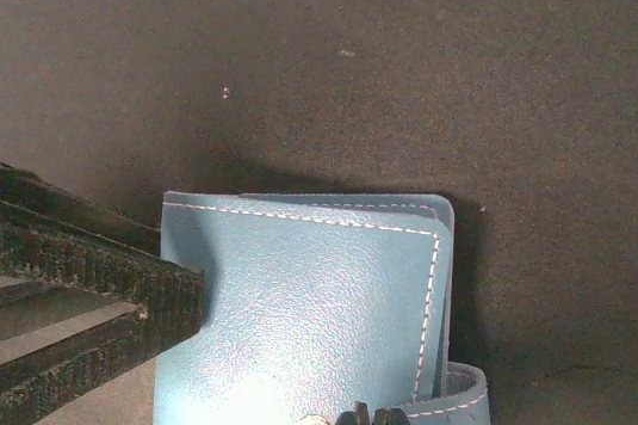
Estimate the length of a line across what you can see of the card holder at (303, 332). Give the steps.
Physical size ≈ 8.3 cm
Opposite edges: (156, 374), (484, 379)
Apparent size = √((484 - 156)² + (379 - 374)²) = 328 px
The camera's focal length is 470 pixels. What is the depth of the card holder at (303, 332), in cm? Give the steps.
Depth = focal length × physical size / apparent size = 470 × 8.3 / 328 = 11.9 cm
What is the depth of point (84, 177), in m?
0.149
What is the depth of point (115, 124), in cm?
14.4
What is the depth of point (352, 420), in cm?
8.4
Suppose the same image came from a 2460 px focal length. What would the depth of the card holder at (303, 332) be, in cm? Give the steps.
Depth = focal length × physical size / apparent size = 2460 × 8.3 / 328 = 62.2 cm
